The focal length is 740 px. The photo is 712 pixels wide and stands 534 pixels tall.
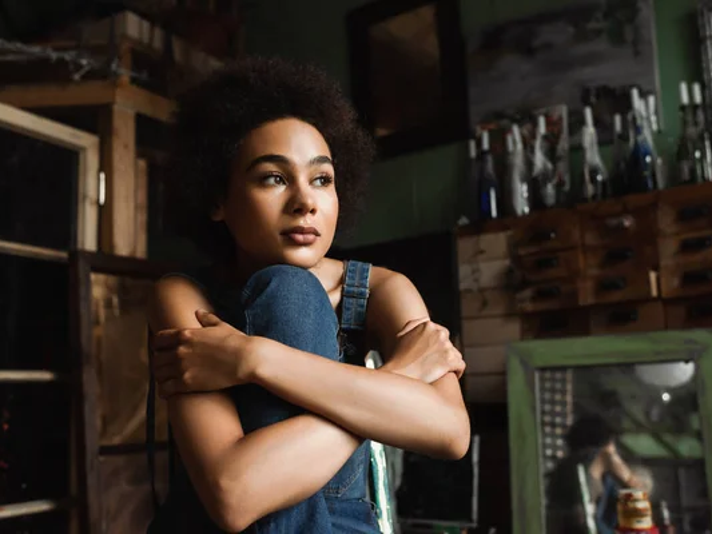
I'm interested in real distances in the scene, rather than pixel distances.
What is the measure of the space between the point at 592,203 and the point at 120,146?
1.62 m

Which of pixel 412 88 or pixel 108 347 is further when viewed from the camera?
pixel 412 88

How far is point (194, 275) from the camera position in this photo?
104 cm

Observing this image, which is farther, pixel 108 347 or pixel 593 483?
pixel 108 347

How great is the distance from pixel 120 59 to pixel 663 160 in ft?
6.43

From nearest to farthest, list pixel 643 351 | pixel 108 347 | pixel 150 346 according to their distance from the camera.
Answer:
pixel 150 346, pixel 643 351, pixel 108 347

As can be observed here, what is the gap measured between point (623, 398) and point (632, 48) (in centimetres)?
123

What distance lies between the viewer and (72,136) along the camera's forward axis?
8.32ft

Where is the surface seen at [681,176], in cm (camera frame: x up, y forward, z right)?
(29, 234, 103)

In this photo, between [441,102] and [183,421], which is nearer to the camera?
[183,421]

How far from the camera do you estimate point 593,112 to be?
2.62 metres

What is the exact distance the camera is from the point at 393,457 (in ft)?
8.32

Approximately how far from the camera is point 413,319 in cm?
102

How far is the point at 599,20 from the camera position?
8.69 ft

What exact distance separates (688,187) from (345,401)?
65.4 inches

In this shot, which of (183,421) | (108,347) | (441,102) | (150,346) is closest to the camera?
(183,421)

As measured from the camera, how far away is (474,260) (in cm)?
256

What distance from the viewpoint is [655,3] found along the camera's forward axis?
2568 mm

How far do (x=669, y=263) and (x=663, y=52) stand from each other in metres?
0.82

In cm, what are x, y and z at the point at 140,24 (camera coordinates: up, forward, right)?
(93, 283, -82)

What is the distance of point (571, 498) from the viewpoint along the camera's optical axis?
2160mm

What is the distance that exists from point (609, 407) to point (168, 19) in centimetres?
239

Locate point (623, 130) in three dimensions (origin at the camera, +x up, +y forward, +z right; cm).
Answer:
(47, 253, 91)
